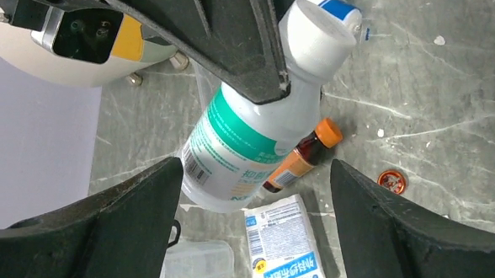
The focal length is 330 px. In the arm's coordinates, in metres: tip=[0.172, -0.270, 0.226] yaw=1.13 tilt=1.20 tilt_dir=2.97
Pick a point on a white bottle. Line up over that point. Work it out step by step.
White bottle: pixel (240, 140)
Going straight down, the gripper lands at: (271, 169)
Gap right in the image ≈ 0.001 m
Gap up in the image ≈ 0.009 m
Image right, in the arm's axes = (cos(yaw), sin(yaw)) = (cos(1.13), sin(1.13)) = (0.427, 0.904)
Image up, in the arm's axes = (-sin(yaw), cos(yaw)) = (-0.904, 0.427)
Move = gap right × image right + gap up × image up = 0.001 × (0.427, 0.904) + 0.009 × (-0.904, 0.427) = (-0.008, 0.005) m
Goal = tip + move = (0.172, -0.270) + (-0.008, 0.005) = (0.164, -0.265) m
Distance to move = √((-0.008)² + 0.005²) = 0.009 m
Already lined up (within 0.02 m)? 0.009 < 0.02, so yes
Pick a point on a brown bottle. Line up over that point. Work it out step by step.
Brown bottle: pixel (307, 155)
Going straight down, the gripper lands at: (271, 169)
Gap right in the image ≈ -0.077 m (as if seen from straight overhead; perspective puts the point's pixel right of the landing spot)
Gap up in the image ≈ 0.038 m
Image right, in the arm's axes = (cos(yaw), sin(yaw)) = (cos(1.13), sin(1.13)) = (0.427, 0.904)
Image up, in the arm's axes = (-sin(yaw), cos(yaw)) = (-0.904, 0.427)
Move = gap right × image right + gap up × image up = -0.077 × (0.427, 0.904) + 0.038 × (-0.904, 0.427) = (-0.067, -0.053) m
Goal = tip + move = (0.172, -0.270) + (-0.067, -0.053) = (0.105, -0.323) m
Distance to move = √((-0.067)² + (-0.053)²) = 0.085 m
Already lined up (within 0.02 m)? 0.085 ≥ 0.02, so no
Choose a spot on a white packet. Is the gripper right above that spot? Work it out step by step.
White packet: pixel (289, 277)
Going straight down, the gripper lands at: (271, 169)
Gap right in the image ≈ -0.114 m (as if seen from straight overhead; perspective puts the point's pixel right of the landing spot)
Gap up in the image ≈ -0.087 m
Image right, in the arm's axes = (cos(yaw), sin(yaw)) = (cos(1.13), sin(1.13)) = (0.427, 0.904)
Image up, in the arm's axes = (-sin(yaw), cos(yaw)) = (-0.904, 0.427)
Move = gap right × image right + gap up × image up = -0.114 × (0.427, 0.904) + (-0.087) × (-0.904, 0.427) = (0.030, -0.140) m
Goal = tip + move = (0.172, -0.270) + (0.030, -0.140) = (0.202, -0.410) m
Distance to move = √(0.030² + (-0.140)²) = 0.143 m
Lined up (within 0.02 m)? 0.143 ≥ 0.02, so no
